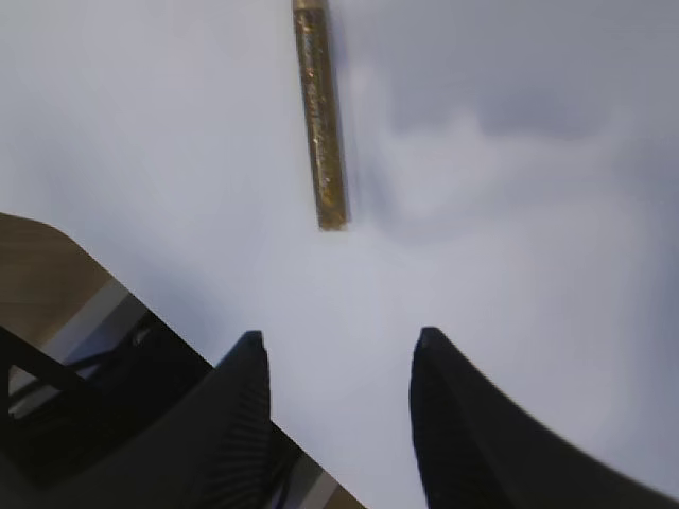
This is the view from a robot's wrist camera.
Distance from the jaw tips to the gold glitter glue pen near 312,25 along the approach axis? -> 14.3 cm
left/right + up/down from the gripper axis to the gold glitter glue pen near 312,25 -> left: 0.7 cm / up: 6.2 cm
